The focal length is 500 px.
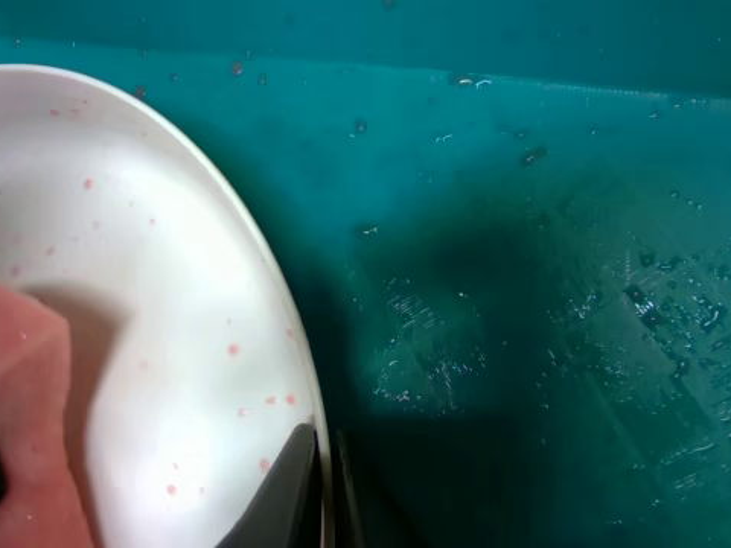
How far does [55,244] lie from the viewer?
12.3 centimetres

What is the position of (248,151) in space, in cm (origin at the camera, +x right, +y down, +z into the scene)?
(-2.7, -2.8, 11.3)

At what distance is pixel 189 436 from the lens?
108 millimetres

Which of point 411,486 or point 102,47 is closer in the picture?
point 411,486

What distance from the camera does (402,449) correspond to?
98 mm

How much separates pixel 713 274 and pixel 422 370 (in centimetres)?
5.3

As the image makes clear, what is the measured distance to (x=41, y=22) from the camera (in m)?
0.127

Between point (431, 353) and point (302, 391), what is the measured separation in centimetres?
2.8

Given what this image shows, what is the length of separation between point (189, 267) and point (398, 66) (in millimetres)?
65

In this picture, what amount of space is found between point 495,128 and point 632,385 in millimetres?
54

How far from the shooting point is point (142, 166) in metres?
0.116

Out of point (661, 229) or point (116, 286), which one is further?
point (116, 286)

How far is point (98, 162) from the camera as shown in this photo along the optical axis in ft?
0.394

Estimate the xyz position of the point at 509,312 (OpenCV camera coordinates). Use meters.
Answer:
(0.027, 0.007, 0.097)

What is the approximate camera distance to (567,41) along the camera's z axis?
0.096 meters

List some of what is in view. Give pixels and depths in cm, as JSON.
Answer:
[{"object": "tray floor", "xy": [574, 305], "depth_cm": 9.5}]

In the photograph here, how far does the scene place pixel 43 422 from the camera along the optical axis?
0.338 feet
